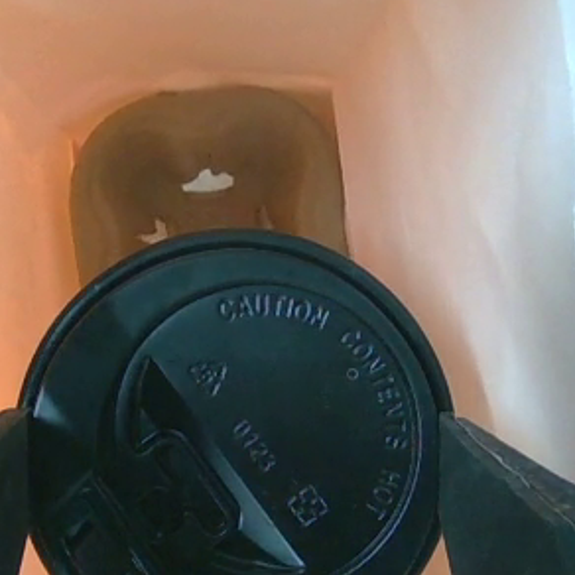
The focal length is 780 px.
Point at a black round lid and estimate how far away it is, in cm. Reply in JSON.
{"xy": [235, 398], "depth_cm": 14.4}
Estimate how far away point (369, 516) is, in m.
0.143
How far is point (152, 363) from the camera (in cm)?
14.3
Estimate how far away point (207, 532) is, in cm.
14.2
